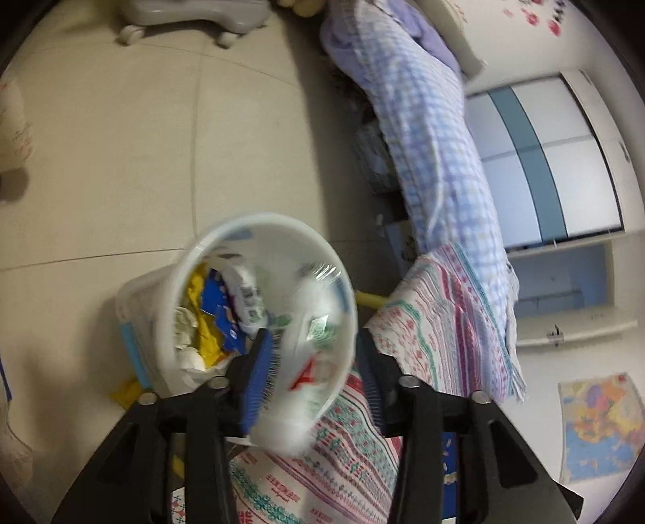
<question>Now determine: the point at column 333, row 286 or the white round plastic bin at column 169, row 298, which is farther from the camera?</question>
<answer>the point at column 333, row 286</answer>
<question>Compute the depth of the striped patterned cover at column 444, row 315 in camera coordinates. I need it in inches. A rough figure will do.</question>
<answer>Maybe 18 in.</answer>
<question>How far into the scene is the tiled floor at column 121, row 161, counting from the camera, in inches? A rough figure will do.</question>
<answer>Around 14 in.</answer>
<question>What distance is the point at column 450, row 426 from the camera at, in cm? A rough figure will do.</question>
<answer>It's 6 cm away.</answer>
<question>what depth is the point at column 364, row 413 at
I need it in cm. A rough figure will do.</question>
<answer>Roughly 25 cm.</answer>
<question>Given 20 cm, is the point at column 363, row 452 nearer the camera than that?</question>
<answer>no</answer>
